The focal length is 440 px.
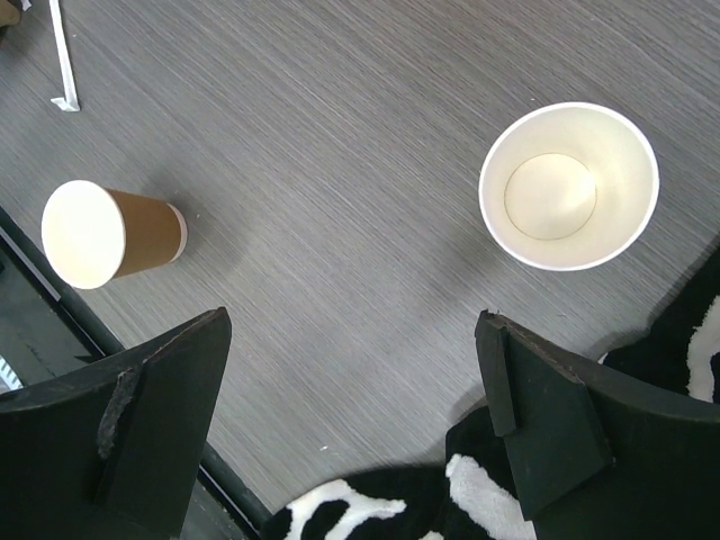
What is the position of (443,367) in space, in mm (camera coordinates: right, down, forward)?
(68, 81, 366)

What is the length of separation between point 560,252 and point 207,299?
12.62 inches

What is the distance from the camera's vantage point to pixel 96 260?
0.35 m

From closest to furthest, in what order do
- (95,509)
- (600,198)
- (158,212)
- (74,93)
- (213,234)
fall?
(95,509) < (600,198) < (158,212) < (213,234) < (74,93)

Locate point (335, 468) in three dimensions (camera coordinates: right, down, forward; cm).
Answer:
(-2.4, 18.4, 40.6)

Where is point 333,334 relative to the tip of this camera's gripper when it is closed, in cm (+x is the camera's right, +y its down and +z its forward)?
(-2.2, 4.0, 24.5)

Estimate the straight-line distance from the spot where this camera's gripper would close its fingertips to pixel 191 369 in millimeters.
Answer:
54

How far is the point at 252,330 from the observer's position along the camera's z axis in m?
0.42

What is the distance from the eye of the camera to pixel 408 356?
0.37 meters

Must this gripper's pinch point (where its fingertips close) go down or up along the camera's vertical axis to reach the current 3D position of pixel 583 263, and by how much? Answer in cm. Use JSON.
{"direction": "up", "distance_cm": 2.1}

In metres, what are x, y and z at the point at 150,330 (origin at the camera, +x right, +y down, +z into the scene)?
(-0.221, 0.063, 0.458)

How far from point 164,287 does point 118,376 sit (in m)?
0.39

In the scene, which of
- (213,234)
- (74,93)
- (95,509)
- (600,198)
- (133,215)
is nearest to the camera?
(95,509)

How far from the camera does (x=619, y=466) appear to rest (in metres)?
0.07

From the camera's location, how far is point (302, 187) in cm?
39.0

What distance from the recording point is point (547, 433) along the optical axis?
99mm

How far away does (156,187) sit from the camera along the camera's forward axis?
0.44m

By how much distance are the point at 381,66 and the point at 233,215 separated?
0.19 m

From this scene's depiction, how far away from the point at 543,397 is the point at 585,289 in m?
0.26

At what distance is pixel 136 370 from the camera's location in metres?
0.09

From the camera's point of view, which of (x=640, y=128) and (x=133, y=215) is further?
(x=133, y=215)

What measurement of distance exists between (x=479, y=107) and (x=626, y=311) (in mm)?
188

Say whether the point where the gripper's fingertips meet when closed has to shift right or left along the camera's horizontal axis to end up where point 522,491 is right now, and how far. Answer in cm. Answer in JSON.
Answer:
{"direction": "right", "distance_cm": 4.5}

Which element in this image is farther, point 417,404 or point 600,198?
point 417,404

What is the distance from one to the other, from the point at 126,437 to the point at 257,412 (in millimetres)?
361

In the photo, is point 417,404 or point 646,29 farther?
point 417,404

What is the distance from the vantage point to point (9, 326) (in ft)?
1.70
